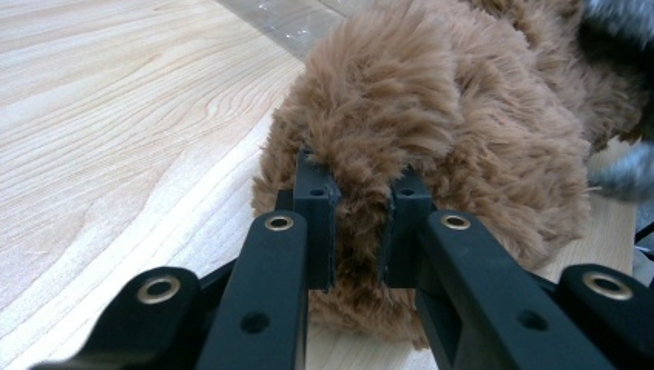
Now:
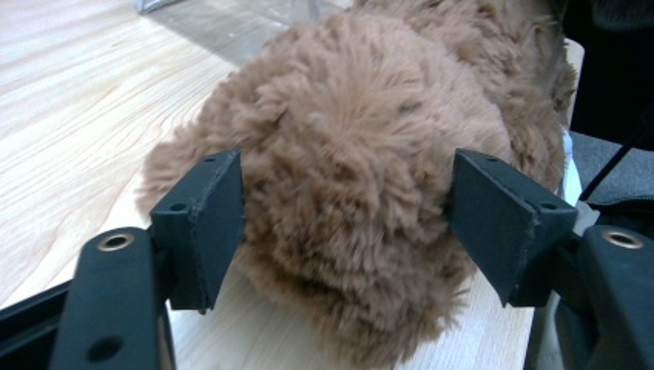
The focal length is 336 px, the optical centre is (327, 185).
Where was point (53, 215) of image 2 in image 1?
[81, 195]
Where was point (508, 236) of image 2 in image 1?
on the gripper
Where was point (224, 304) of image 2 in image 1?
hidden
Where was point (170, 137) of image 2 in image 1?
[217, 122]
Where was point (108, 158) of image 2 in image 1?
[147, 135]
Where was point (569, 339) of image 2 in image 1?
on the gripper
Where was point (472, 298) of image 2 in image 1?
hidden
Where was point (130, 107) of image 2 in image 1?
[172, 80]
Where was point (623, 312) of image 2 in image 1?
on the gripper
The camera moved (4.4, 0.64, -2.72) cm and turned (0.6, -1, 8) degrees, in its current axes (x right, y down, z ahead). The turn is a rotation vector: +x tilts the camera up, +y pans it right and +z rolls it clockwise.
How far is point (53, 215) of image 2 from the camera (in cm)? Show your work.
Match in image 1: (81, 195)
Lens distortion: small
Corrected for the turn = (81, 195) rotated by (-0.6, 1, -8) degrees = (94, 232)
Shift in x = 94 − 53 = 41 px
Pixels from centre = 94 − 327 = -233 px
Depth = (focal length × move right − pixels from centre × move ahead) ÷ shift = (336 × 4.4 − (-233) × (-2.72)) ÷ 41 = (1478.4 − 633.76) ÷ 41 = 844.64 ÷ 41 = 20.6 cm
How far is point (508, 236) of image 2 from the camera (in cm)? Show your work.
Match in image 1: it moves with the camera, so can't triangulate
Depth by eye ≈ 8.0 cm
